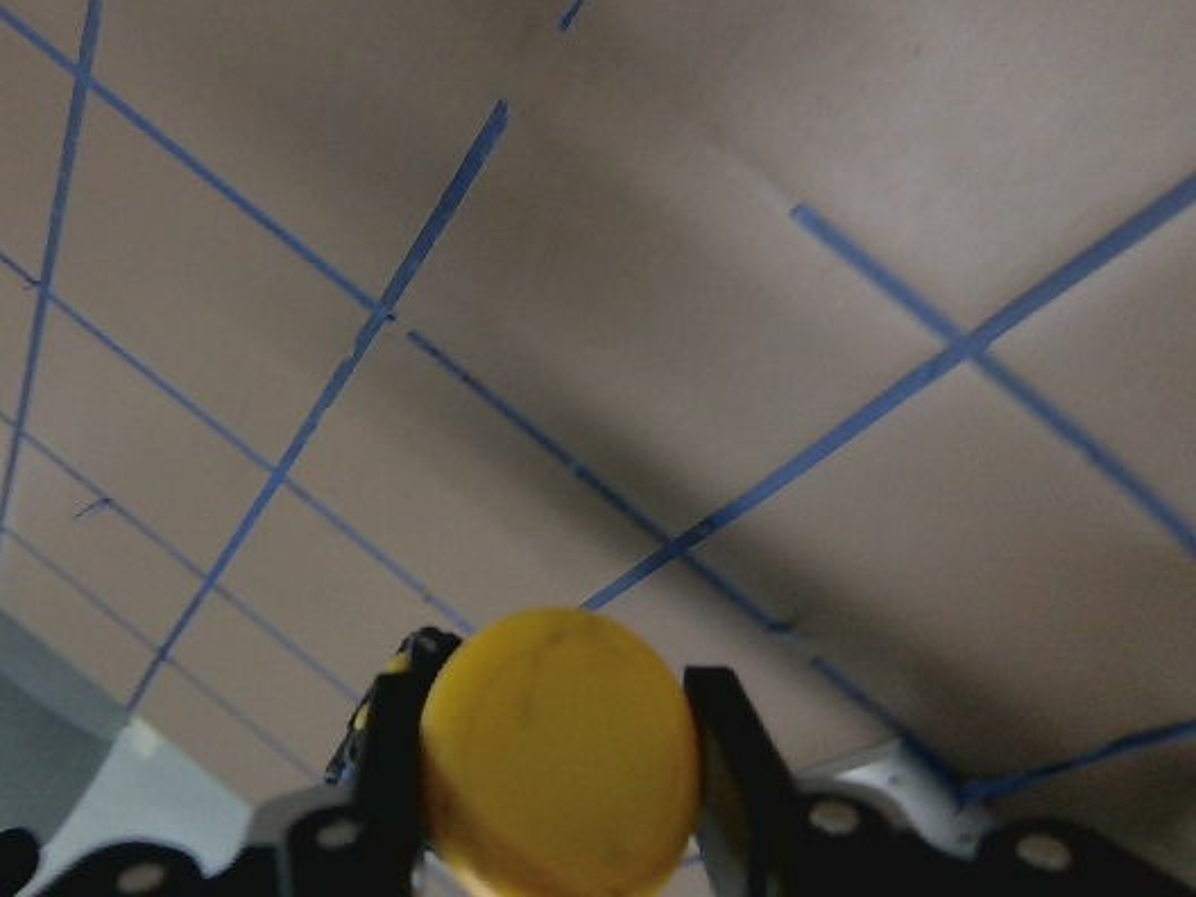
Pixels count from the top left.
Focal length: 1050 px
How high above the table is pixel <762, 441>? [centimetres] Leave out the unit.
0.0

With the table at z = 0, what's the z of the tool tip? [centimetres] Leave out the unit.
34.8

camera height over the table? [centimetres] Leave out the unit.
42.3

